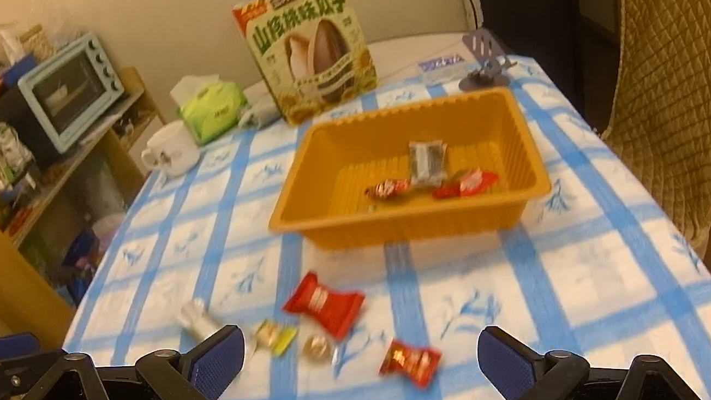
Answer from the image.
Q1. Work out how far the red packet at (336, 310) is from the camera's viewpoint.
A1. roughly 36.7 centimetres

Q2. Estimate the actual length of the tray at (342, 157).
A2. roughly 27.6 centimetres

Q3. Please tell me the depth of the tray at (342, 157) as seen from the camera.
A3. roughly 55.5 centimetres

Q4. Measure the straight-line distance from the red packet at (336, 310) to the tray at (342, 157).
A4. roughly 25.7 centimetres

